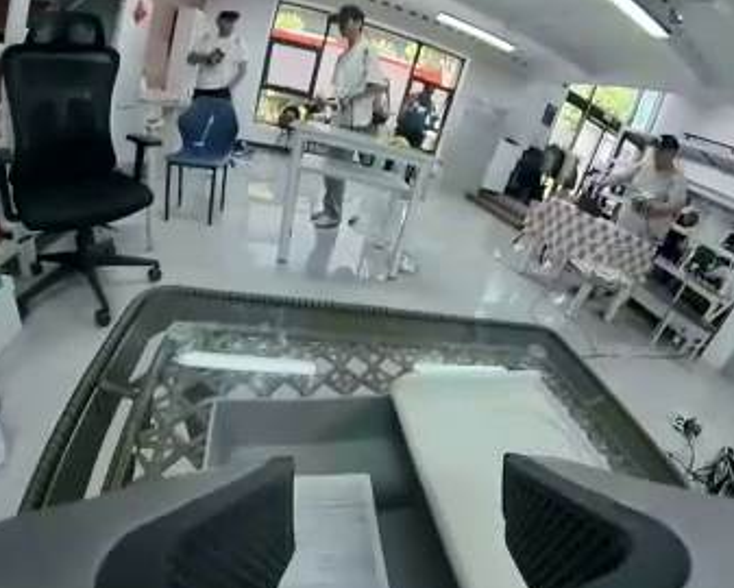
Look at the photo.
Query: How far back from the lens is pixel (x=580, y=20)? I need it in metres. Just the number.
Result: 2.65
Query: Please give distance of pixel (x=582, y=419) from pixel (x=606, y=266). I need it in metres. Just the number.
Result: 2.18
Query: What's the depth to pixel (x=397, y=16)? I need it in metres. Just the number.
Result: 4.57
